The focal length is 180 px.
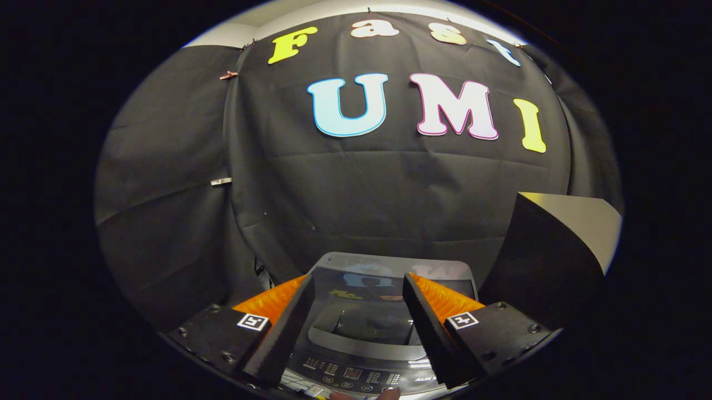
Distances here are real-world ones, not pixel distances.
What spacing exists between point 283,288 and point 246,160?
66.7 cm

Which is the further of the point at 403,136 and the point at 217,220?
the point at 217,220

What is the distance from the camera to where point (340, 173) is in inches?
21.97

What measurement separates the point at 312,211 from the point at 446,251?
0.498m

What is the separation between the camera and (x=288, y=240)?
67.6 cm

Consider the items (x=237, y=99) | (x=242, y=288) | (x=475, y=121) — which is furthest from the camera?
(x=242, y=288)

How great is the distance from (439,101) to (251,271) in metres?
1.135

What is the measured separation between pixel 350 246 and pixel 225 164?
2.089 ft

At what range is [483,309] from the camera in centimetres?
6.9

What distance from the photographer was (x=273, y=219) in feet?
2.151

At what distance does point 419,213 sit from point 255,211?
2.044ft

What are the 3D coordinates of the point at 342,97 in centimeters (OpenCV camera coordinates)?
(-6.0, -40.0, 47.6)

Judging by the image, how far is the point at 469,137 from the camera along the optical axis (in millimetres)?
462

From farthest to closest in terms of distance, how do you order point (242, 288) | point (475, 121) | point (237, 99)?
point (242, 288) → point (237, 99) → point (475, 121)

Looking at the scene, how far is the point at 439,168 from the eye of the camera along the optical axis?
51.0cm

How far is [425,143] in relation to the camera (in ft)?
1.619

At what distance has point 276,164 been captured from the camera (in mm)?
575

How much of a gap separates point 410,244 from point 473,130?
490mm

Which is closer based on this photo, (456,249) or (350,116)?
(350,116)

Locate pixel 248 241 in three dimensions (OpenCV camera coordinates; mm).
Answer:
(-482, 170, 666)

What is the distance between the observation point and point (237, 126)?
53.5cm

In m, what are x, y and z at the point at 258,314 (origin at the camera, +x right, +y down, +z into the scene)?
(-0.062, 0.074, 0.078)

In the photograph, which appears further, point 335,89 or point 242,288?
point 242,288
